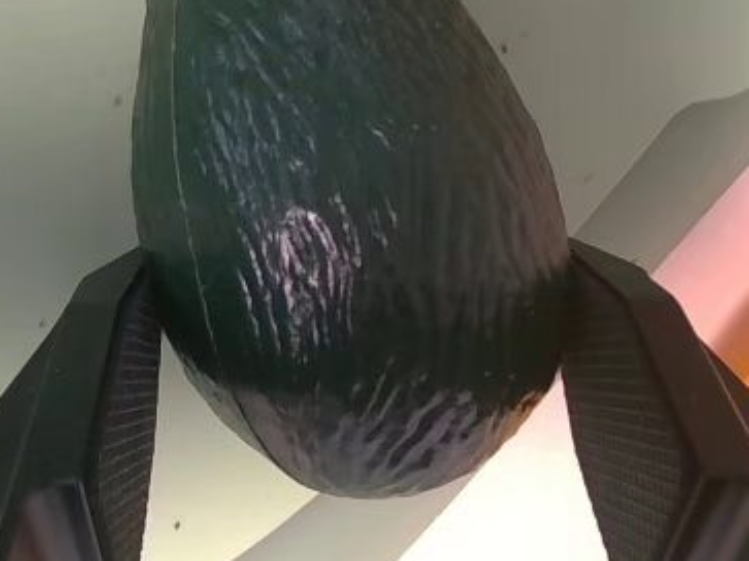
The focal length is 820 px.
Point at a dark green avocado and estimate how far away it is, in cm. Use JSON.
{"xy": [347, 203], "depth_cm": 9.4}
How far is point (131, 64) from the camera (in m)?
0.136
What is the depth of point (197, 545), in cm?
16.6
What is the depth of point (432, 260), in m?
0.096
